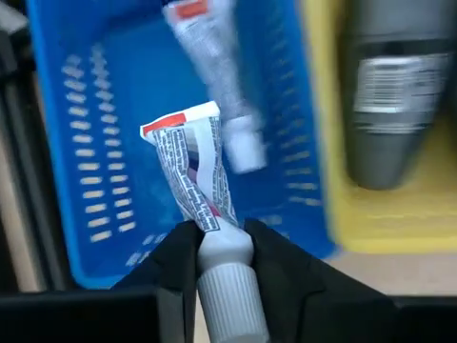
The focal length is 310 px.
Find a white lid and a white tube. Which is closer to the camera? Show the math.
White lid: at (231, 303), depth ~ 7.4 cm
White tube: at (183, 133), depth ~ 10.5 cm
Compare the depths: 7.4 < 10.5
Closer to the camera: white lid
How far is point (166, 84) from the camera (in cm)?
18.9
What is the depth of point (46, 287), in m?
0.20
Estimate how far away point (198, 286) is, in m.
0.08
